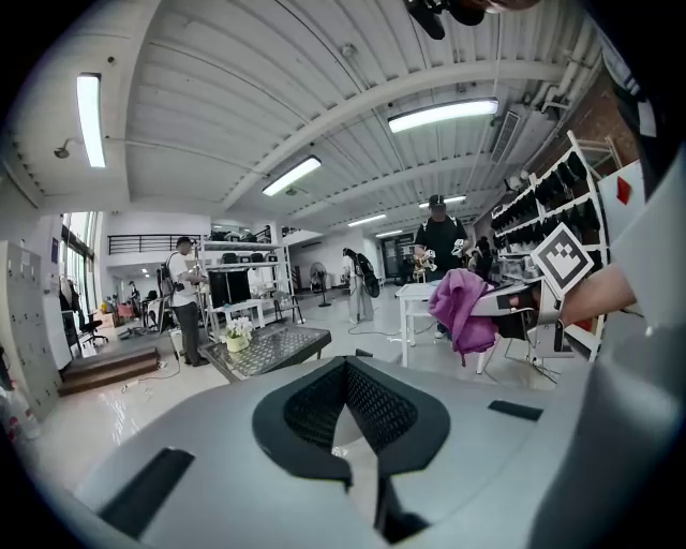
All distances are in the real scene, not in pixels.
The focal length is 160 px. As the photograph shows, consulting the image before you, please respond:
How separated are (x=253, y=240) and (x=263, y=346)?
9.955 feet

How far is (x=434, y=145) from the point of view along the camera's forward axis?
6.707ft

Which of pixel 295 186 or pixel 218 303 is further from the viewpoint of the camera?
pixel 295 186

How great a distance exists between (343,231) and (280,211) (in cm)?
217.5

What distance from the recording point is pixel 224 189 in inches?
98.86

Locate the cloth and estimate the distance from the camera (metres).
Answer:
(459, 309), 0.213 metres

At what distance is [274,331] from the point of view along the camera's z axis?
3.658 ft

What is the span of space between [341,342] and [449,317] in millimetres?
2307

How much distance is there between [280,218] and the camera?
4.273 m

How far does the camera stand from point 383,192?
3.769 meters

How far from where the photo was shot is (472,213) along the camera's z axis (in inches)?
187.24

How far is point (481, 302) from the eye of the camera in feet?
0.605

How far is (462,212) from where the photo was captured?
4915 millimetres

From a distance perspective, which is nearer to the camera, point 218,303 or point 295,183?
point 218,303

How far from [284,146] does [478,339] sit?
2.628m

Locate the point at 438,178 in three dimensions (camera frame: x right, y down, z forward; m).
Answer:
(2.214, -2.258, 3.127)

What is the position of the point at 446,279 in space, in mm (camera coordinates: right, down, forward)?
(165, 6, 235)

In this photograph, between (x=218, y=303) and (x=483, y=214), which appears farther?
(x=483, y=214)
